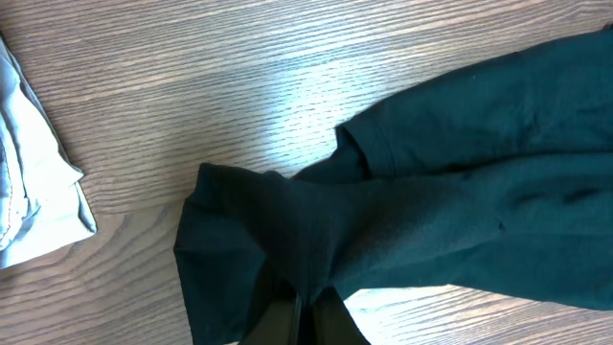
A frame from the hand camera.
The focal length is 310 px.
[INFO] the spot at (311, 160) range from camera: 25.6 centimeters
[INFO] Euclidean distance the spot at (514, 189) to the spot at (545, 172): 3.4 centimeters
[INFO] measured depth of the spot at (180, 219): 24.3 centimeters
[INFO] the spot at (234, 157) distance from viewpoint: 24.8 centimeters
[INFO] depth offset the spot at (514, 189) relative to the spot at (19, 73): 5.4 centimeters
